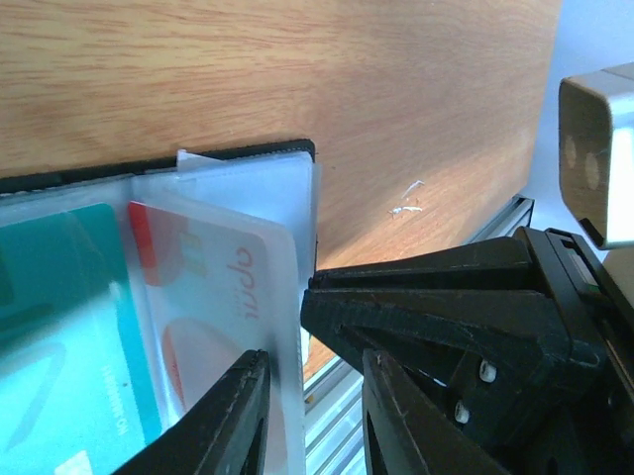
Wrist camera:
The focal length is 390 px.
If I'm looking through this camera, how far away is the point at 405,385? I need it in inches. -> 2.9 in or so.
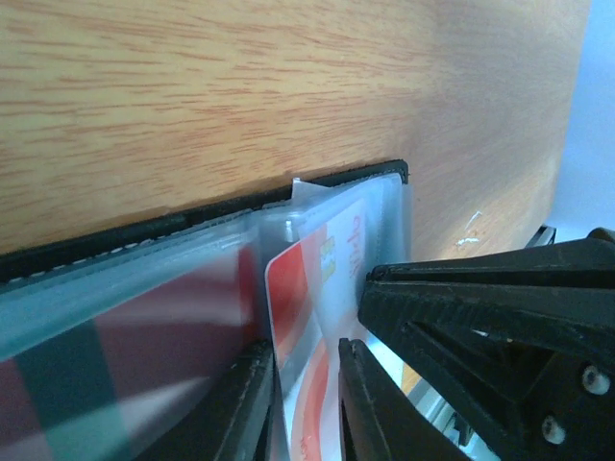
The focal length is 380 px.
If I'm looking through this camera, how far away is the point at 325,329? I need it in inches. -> 4.3 in or so.
